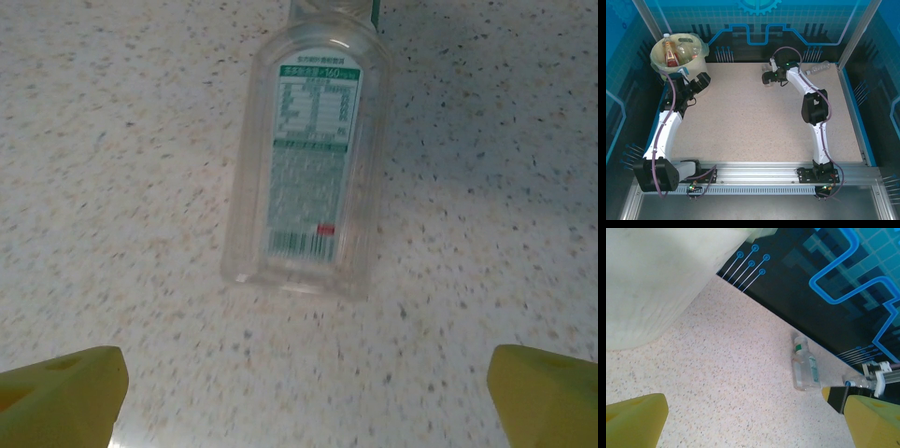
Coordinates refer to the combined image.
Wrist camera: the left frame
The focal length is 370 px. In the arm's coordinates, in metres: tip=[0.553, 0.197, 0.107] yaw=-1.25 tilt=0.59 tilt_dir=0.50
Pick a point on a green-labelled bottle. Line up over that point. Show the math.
Green-labelled bottle: at (308, 168)
Spot straight below the gripper: (326, 319)
Gap right in the image ≈ -0.001 m
Gap up in the image ≈ 0.059 m
Image right, in the arm's axes = (cos(yaw), sin(yaw)) = (cos(-1.25), sin(-1.25)) = (0.315, -0.949)
Image up, in the arm's axes = (-sin(yaw), cos(yaw)) = (0.949, 0.315)
Move = gap right × image right + gap up × image up = -0.001 × (0.315, -0.949) + 0.059 × (0.949, 0.315) = (0.056, 0.020) m
New position = tip + move = (0.553, 0.197) + (0.056, 0.020) = (0.609, 0.217) m
Length of the move = √(0.056² + 0.020²) = 0.059 m
Lined up before the move (within 0.02 m)? 0.059 ≥ 0.02, so no
